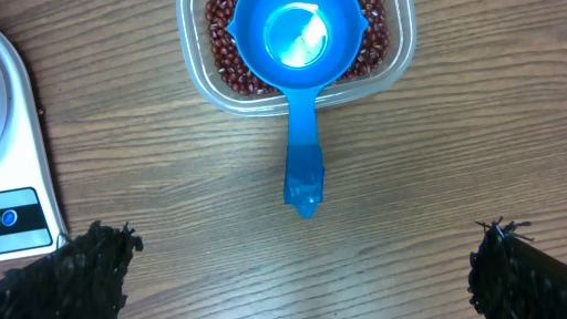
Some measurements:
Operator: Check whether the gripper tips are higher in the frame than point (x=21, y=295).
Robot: Yes.
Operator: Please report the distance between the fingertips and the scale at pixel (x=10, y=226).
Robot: The gap from the gripper tips to the scale at pixel (x=10, y=226) is around 32.9 cm.
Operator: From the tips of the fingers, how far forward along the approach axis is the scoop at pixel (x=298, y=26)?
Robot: The along-axis distance from the fingertips to the scoop at pixel (x=298, y=26) works out to 20.8 cm.
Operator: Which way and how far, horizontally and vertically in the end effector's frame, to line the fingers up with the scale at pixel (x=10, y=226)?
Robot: The in-plane displacement from the gripper axis to the scale at pixel (x=10, y=226) amounts to 25.1 cm left and 13.7 cm down.
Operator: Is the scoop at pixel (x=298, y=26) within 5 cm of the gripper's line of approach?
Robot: yes
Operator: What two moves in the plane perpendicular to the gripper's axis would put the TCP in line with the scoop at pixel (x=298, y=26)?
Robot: Aligning the claw with the scoop at pixel (x=298, y=26) in the tool frame takes 0.7 cm left and 2.1 cm up.
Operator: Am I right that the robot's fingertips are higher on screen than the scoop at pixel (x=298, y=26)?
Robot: No.
